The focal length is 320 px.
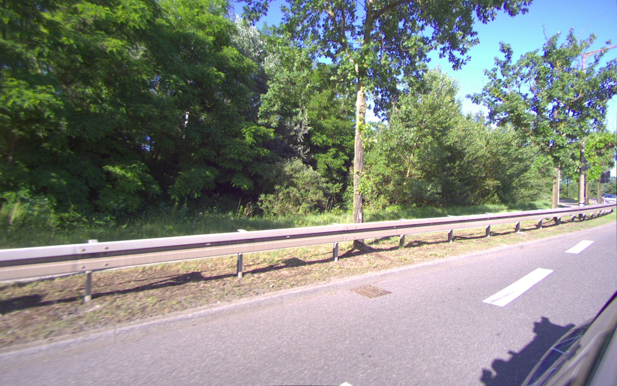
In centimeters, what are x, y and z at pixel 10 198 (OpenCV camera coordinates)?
(-782, 24, 848)

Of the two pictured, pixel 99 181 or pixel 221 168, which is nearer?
pixel 99 181

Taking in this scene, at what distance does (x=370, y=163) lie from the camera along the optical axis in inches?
734

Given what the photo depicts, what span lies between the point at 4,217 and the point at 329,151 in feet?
43.0

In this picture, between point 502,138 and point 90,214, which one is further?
point 502,138

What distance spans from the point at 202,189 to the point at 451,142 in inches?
534

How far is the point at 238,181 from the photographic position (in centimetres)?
1325

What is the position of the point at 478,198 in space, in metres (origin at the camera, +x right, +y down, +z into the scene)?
(13.09, 0.70, 24.00)

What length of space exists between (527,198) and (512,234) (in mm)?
20928

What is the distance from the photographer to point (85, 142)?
1135cm

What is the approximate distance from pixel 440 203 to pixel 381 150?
209 inches

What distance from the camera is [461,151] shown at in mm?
19438

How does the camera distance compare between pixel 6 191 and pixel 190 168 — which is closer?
pixel 6 191

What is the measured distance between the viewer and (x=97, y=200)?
34.4 ft

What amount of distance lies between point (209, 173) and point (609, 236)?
14.6 m

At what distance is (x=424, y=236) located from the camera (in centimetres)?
898

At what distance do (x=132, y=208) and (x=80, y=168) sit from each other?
2.01 m

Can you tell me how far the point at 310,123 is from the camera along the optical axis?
17.8 meters

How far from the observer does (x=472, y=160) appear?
1901 cm

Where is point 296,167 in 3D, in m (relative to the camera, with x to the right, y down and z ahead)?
(-0.34, -0.94, 13.93)

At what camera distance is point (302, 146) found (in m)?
16.5

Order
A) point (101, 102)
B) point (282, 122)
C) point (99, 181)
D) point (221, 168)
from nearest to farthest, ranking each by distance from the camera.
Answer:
point (101, 102) < point (99, 181) < point (221, 168) < point (282, 122)

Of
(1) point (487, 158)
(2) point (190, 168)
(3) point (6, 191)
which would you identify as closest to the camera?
(3) point (6, 191)
